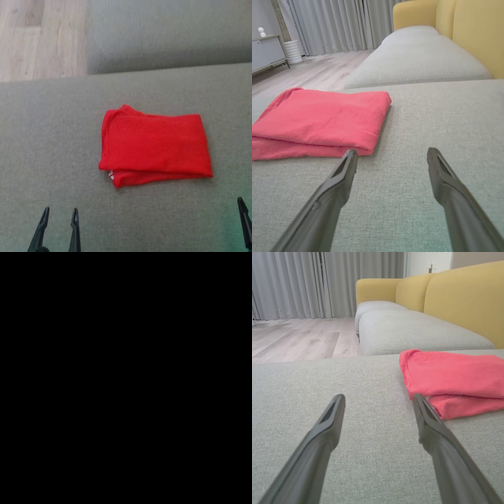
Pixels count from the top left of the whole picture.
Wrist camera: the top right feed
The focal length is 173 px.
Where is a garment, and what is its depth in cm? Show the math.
Position in the image: (316, 121)
Edges: (252, 125), (384, 119)
Span in pixels = √((384 − 252)² + (125 − 119)²) = 132 px
Physical span ≈ 19.3 cm
Depth = focal length × physical span ÷ span in pixels = 173 × 19.3 ÷ 132 = 25.3 cm
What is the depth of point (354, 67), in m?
2.287
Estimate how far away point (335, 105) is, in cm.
25.1
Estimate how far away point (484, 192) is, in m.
0.168
